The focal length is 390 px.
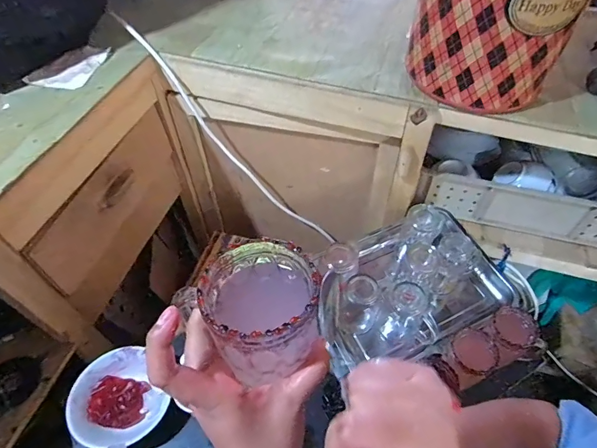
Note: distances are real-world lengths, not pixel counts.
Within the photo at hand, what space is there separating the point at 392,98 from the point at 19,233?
2.123ft

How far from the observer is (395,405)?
0.18m

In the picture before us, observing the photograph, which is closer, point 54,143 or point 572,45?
point 54,143

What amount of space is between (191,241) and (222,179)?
23.8 cm

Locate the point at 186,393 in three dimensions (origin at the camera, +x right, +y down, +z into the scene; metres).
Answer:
(-0.066, 0.101, 0.232)

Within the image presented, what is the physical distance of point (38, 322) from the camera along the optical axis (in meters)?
0.70

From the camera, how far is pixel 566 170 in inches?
36.07

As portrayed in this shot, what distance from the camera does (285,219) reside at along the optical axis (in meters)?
1.14

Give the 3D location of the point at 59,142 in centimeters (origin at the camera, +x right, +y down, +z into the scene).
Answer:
(-38.1, -12.9, 66.8)

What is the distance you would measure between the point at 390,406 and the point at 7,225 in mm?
633

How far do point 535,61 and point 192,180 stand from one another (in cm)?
81.1

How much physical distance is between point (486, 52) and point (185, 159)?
0.71m

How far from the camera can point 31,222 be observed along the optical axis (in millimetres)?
634

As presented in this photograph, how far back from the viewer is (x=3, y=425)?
71.8 cm

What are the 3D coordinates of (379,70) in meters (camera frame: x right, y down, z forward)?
(0.167, -0.311, 0.791)

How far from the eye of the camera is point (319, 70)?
78.9 centimetres

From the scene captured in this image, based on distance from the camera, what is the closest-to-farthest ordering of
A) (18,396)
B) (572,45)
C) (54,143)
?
(54,143)
(18,396)
(572,45)

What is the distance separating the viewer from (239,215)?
3.778 ft

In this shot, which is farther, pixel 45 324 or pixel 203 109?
pixel 203 109

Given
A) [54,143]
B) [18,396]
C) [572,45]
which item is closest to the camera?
[54,143]

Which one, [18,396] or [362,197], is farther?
[362,197]

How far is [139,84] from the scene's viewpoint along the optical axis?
2.664 ft

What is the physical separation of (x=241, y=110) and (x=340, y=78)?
23.7 cm
